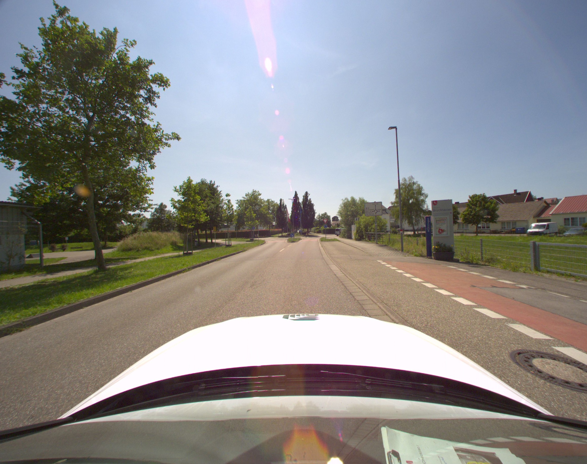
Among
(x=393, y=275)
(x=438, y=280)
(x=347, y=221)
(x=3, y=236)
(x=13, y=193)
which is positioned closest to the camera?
(x=438, y=280)

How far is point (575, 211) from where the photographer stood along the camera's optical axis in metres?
38.5

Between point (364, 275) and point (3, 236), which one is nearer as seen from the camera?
point (364, 275)

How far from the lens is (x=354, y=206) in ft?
115

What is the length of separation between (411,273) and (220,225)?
35.4m

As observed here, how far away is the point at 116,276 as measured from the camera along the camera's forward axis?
384 inches

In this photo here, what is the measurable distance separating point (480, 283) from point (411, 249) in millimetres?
8532

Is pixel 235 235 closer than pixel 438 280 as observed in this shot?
No

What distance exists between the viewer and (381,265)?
971 cm

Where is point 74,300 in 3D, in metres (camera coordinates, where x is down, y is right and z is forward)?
(1.63, -5.28, 5.20)

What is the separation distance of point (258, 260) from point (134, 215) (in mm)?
15747

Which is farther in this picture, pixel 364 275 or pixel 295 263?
pixel 295 263

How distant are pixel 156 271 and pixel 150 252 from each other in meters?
20.8

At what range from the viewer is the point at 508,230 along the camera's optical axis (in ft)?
155

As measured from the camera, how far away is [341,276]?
7.44 metres

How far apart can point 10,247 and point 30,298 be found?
12.7 meters

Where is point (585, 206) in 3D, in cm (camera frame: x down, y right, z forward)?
(-423, 5010, 3819)

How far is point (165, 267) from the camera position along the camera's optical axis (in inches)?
426

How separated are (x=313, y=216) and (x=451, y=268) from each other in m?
48.6

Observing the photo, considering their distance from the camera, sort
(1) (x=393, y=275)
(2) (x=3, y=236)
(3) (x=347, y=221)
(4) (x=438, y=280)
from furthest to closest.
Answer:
1. (3) (x=347, y=221)
2. (2) (x=3, y=236)
3. (1) (x=393, y=275)
4. (4) (x=438, y=280)

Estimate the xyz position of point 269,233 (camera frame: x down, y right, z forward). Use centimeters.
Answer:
(108, -957, 7542)

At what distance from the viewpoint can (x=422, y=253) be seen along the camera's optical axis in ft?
43.4

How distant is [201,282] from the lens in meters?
7.19
